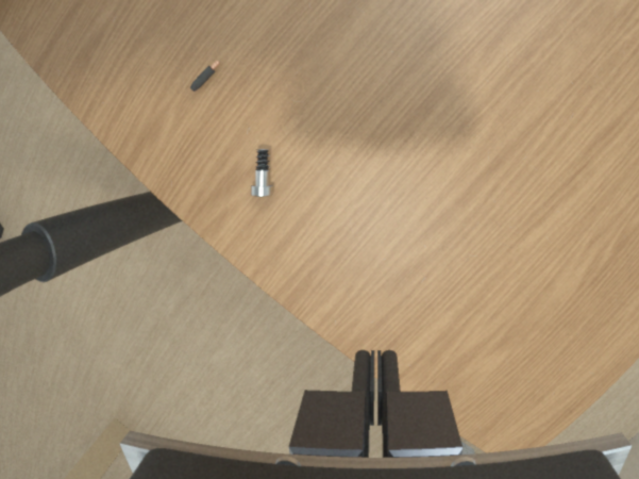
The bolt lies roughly 308 millimetres from the fingertips.
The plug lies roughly 381 millimetres from the fingertips.
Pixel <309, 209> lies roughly 309 millimetres from the fingertips.
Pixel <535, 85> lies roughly 376 millimetres from the fingertips.
